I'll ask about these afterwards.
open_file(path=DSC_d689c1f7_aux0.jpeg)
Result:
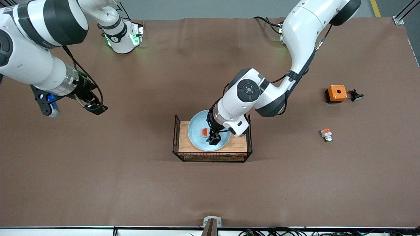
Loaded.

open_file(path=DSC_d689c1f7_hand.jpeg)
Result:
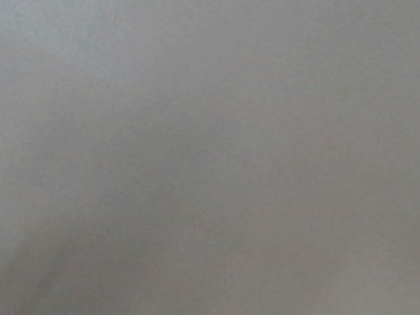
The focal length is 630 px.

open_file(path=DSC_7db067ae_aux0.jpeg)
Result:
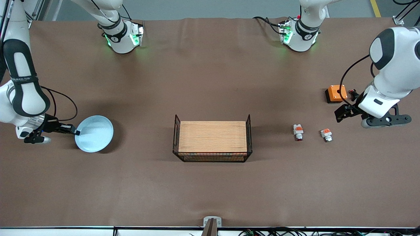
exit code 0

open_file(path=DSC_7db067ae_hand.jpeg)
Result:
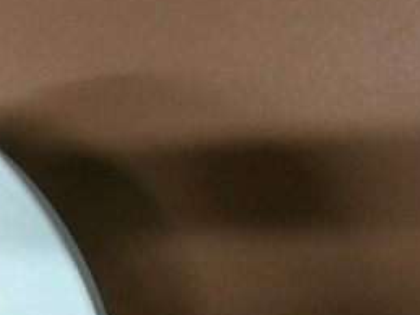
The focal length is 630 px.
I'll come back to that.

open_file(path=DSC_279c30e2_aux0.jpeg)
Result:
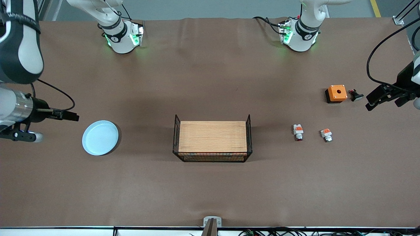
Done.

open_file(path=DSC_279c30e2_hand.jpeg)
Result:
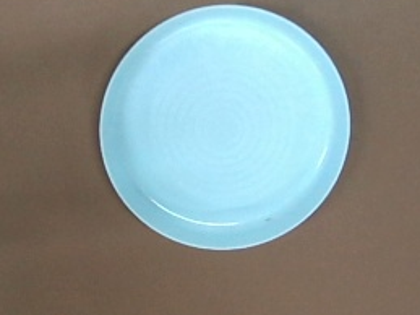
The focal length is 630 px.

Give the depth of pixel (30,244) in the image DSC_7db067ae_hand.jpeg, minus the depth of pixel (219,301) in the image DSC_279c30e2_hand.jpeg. -362 millimeters.
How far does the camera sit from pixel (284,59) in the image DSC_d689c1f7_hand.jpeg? 527 millimeters.
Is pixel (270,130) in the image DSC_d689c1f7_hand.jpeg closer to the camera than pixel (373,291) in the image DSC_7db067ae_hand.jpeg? No.
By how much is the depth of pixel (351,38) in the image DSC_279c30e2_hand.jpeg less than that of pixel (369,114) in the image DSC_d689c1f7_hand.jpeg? 75 millimeters.
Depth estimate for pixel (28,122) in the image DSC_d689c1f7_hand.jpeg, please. 495 millimeters.
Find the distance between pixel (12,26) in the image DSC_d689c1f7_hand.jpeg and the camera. 480 millimeters.
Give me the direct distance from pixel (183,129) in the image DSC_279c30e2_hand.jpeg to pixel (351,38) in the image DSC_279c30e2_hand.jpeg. 140 millimeters.
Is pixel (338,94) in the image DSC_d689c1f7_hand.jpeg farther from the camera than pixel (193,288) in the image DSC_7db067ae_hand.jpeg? Yes.
